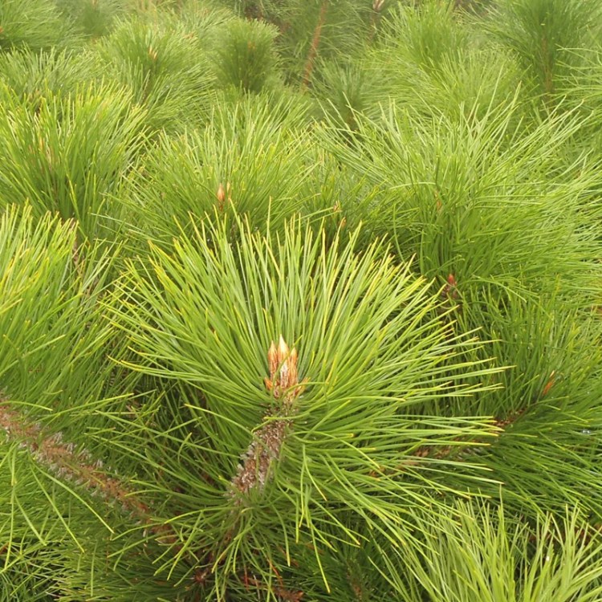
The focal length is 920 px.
In the depth comparison of pixel <75, 478> and the brown bud @ <272, 361>, the closer one is the brown bud @ <272, 361>.
From the viewpoint of this photo, pixel <229, 284> is 23 inches away.
The vector from the brown bud @ <272, 361> to pixel <500, 201> has a length of 11 inches.
A straight line from pixel <49, 461> to pixel <229, 284> would be 8 inches long.
From where the picture was taken, pixel <500, 201> is about 29 inches away.
The distance from the camera to pixel <49, 461> comes out to 25 inches.
